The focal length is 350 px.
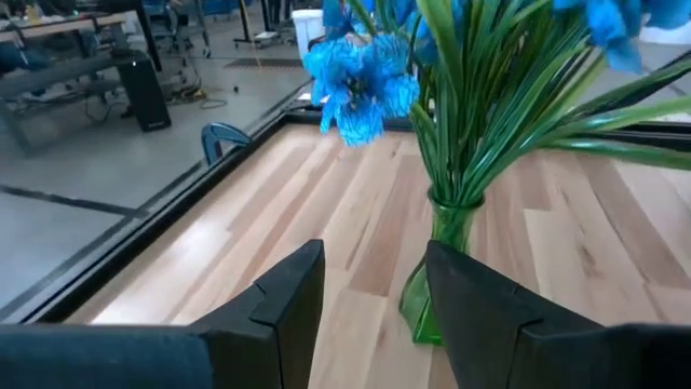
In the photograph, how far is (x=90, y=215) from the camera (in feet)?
7.136

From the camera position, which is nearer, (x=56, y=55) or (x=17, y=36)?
(x=17, y=36)

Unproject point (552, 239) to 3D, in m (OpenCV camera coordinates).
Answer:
(0.225, 0.045, 0.383)

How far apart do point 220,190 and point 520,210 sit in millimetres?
406

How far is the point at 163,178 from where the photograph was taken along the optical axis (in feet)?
8.253

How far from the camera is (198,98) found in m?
4.034

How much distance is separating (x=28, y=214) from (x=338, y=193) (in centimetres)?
268.4

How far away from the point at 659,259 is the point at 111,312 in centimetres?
53.9

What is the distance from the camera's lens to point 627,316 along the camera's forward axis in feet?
0.971

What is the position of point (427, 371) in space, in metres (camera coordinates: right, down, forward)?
(0.060, 0.131, 0.265)

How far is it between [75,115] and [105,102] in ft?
1.038

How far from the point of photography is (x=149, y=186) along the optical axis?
2.434 m

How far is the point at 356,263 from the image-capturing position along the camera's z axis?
1.208 feet

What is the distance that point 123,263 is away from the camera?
1.241 ft

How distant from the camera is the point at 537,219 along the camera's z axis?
0.412m

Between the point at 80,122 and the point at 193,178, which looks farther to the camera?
the point at 80,122

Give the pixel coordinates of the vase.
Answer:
[420, 304]

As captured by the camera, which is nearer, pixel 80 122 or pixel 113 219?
pixel 113 219
